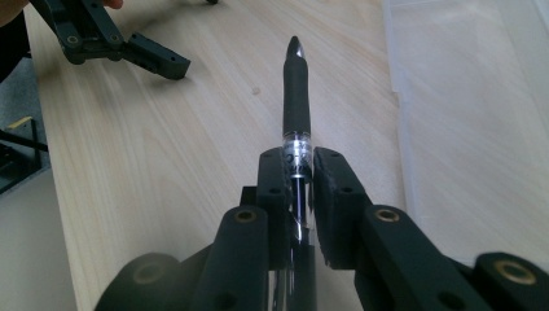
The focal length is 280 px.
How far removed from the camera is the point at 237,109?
0.610 ft

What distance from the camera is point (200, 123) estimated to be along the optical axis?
0.187 meters

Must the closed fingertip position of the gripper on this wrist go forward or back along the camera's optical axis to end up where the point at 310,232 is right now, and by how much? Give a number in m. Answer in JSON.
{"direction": "back", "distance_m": 0.026}

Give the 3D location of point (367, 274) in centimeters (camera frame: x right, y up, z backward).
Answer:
(2.3, -3.0, -7.0)

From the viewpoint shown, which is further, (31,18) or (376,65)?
(31,18)

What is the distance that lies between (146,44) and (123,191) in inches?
3.76

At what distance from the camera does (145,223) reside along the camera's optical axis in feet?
0.535

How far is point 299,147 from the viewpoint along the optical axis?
94mm

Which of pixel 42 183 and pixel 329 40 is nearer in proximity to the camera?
pixel 329 40

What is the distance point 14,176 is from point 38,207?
1314 millimetres

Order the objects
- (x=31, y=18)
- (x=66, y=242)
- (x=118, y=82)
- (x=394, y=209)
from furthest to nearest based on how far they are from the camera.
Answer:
(x=31, y=18) > (x=118, y=82) > (x=66, y=242) > (x=394, y=209)

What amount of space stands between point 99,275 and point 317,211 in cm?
13.8

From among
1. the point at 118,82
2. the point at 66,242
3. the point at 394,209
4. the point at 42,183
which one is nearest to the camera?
the point at 394,209

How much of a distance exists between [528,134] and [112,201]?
0.234 meters

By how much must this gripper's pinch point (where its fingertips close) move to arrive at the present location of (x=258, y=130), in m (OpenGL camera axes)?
(-0.019, 0.022, -0.062)

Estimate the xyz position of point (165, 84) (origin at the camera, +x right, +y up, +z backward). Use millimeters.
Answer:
(-82, 53, -212)

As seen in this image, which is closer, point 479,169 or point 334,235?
point 334,235

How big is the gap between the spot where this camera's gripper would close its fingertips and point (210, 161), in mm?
77

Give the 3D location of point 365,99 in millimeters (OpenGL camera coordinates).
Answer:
(55, 33, -167)

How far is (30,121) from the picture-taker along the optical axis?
1.328 meters

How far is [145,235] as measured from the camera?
6.29 inches

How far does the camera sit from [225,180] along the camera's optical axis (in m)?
0.164

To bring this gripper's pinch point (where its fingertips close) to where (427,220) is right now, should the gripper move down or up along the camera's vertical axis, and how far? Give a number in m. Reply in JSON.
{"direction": "down", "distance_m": 0.024}

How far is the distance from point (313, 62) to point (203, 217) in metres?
0.121

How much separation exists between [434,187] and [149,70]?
188 mm

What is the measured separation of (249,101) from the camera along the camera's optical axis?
0.187 metres

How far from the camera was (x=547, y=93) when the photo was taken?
145mm
